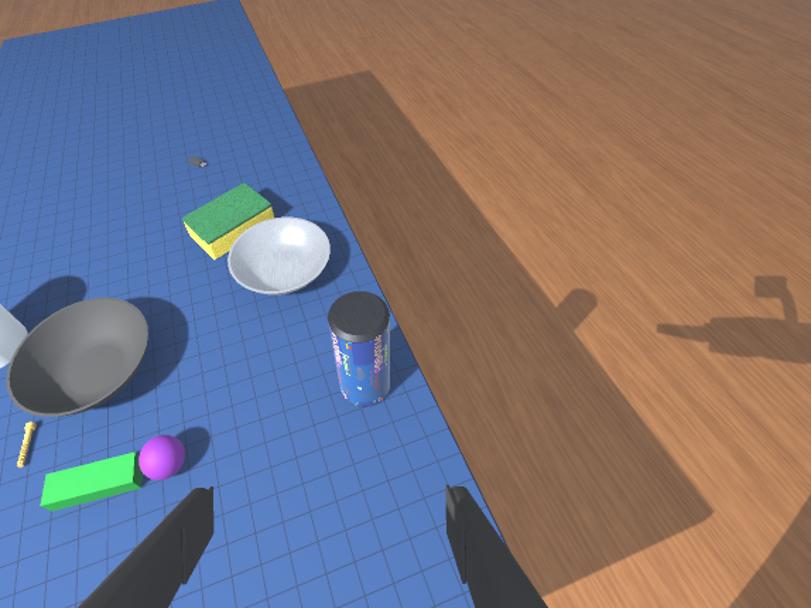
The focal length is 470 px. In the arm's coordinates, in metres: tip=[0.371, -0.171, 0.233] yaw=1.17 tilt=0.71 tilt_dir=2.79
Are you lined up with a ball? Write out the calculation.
Ball: pixel (161, 457)
Spot straight below the gripper: (368, 606)
Offset right in the picture ≈ -0.184 m
Offset up in the picture ≈ 0.109 m
Picture right, in the arm's axes = (cos(yaw), sin(yaw)) = (cos(1.17), sin(1.17)) = (0.390, 0.921)
Picture up, in the arm's axes = (-sin(yaw), cos(yaw)) = (-0.921, 0.390)
Move = offset right × picture right + offset up × picture up = -0.184 × (0.390, 0.921) + 0.109 × (-0.921, 0.390) = (-0.172, -0.127) m
Goal = tip + move = (0.371, -0.171) + (-0.172, -0.127) = (0.199, -0.298) m
Distance to move = √((-0.172)² + (-0.127)²) = 0.214 m
Lined up (within 0.02 m)? 0.214 ≥ 0.02, so no
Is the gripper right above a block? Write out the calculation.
Block: pixel (91, 481)
Spot straight below the gripper: (368, 606)
Offset right in the picture ≈ -0.253 m
Offset up in the picture ≈ 0.095 m
Picture right, in the arm's axes = (cos(yaw), sin(yaw)) = (cos(1.17), sin(1.17)) = (0.390, 0.921)
Picture up, in the arm's axes = (-sin(yaw), cos(yaw)) = (-0.921, 0.390)
Move = offset right × picture right + offset up × picture up = -0.253 × (0.390, 0.921) + 0.095 × (-0.921, 0.390) = (-0.186, -0.196) m
Goal = tip + move = (0.371, -0.171) + (-0.186, -0.196) = (0.185, -0.367) m
Distance to move = √((-0.186)² + (-0.196)²) = 0.270 m
Lined up (within 0.02 m)? 0.270 ≥ 0.02, so no
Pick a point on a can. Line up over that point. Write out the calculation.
Can: pixel (360, 347)
Spot straight below the gripper: (368, 606)
Offset right in the picture ≈ 0.001 m
Offset up in the picture ≈ 0.167 m
Picture right, in the arm's axes = (cos(yaw), sin(yaw)) = (cos(1.17), sin(1.17)) = (0.390, 0.921)
Picture up, in the arm's axes = (-sin(yaw), cos(yaw)) = (-0.921, 0.390)
Move = offset right × picture right + offset up × picture up = 0.001 × (0.390, 0.921) + 0.167 × (-0.921, 0.390) = (-0.153, 0.066) m
Goal = tip + move = (0.371, -0.171) + (-0.153, 0.066) = (0.218, -0.105) m
Distance to move = √((-0.153)² + 0.066²) = 0.167 m
Lined up to begin with (within 0.02 m)? 0.167 ≥ 0.02, so no
